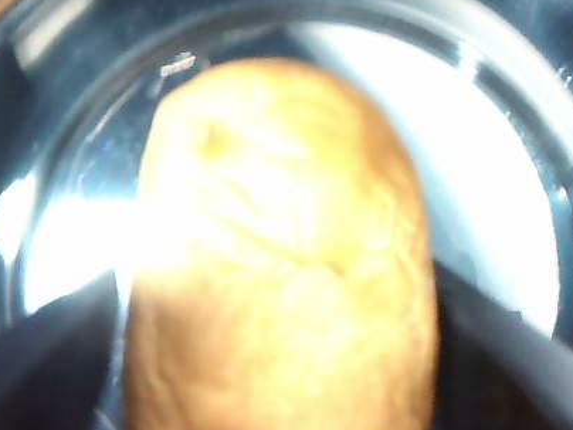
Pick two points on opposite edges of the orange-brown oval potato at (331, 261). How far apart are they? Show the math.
True span ≈ 4.1 cm
Edges: (159, 261), (430, 261)
Span in the image = 430 − 159 = 271 px
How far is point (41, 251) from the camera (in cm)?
15.2
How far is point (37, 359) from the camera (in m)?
0.083
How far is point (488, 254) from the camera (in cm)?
15.4
